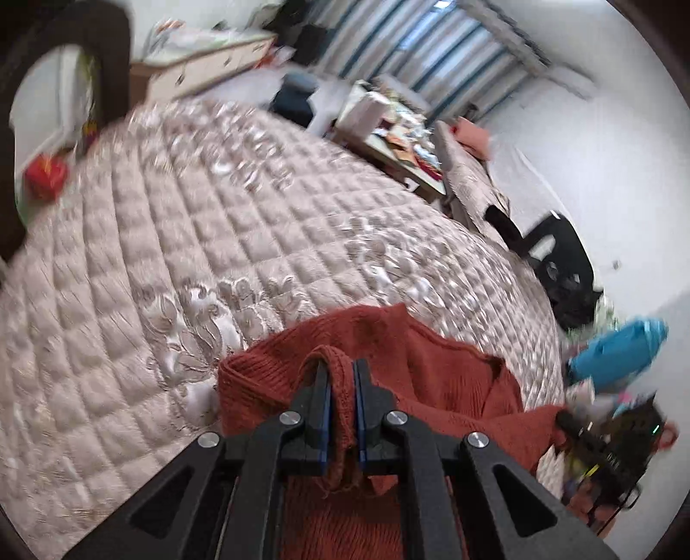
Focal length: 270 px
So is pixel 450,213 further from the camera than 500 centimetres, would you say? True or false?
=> false
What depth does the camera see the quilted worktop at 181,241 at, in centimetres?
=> 16.5 centimetres
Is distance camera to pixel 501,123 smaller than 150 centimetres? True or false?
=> false
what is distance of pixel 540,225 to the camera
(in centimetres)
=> 42.4 centimetres
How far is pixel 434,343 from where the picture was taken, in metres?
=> 0.241 metres
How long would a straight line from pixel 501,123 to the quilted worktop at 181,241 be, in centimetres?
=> 404.1 centimetres
